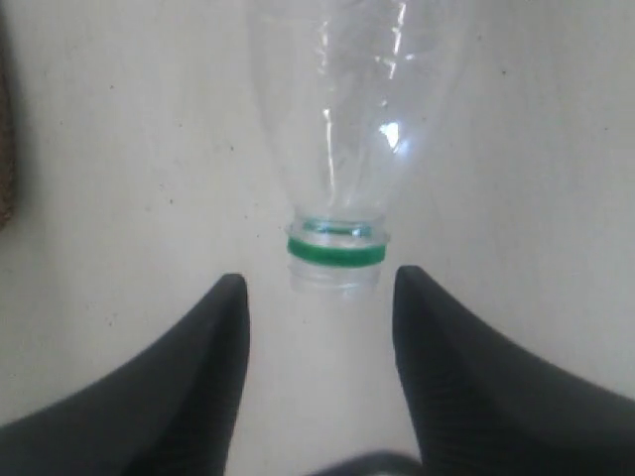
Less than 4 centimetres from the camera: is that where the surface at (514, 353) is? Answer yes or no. No.
